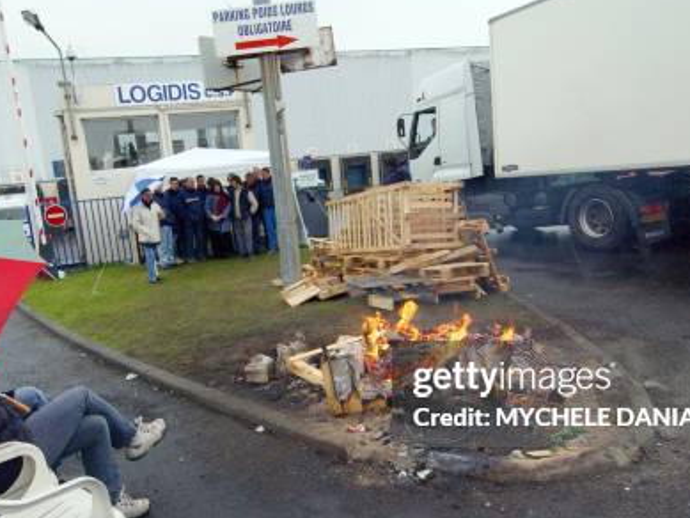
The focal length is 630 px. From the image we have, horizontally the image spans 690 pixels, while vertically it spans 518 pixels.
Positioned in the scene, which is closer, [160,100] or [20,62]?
[160,100]

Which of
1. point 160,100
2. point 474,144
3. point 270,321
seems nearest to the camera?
point 270,321

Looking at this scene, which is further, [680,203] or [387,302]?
[680,203]

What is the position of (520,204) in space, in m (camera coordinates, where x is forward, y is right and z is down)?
(12.19, 3.27, -1.01)

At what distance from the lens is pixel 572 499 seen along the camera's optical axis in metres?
3.50

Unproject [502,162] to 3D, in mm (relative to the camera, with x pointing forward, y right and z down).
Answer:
(11598, 2797, -1725)

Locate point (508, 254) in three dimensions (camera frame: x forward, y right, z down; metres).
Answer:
(11.83, 2.96, -0.08)

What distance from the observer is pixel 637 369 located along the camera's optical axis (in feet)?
17.4

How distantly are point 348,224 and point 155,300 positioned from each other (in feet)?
10.5

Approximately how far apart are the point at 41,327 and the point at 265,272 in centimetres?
391

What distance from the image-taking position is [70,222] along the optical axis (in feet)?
46.5

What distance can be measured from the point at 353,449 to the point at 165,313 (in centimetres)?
506

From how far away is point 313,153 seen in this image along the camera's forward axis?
91.9 feet

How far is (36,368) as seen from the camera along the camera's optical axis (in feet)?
22.3

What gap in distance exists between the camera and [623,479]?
367 cm

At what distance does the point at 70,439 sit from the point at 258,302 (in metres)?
5.26

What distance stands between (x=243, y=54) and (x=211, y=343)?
150 inches

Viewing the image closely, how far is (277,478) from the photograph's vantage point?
12.9 feet

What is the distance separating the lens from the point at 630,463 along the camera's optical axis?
12.6ft

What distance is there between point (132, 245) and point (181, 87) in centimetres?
468

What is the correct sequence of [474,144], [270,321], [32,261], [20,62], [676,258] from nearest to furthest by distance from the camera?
[32,261] < [270,321] < [676,258] < [474,144] < [20,62]

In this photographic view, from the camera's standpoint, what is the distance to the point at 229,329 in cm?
721

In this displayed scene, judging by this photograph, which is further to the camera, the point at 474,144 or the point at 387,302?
the point at 474,144
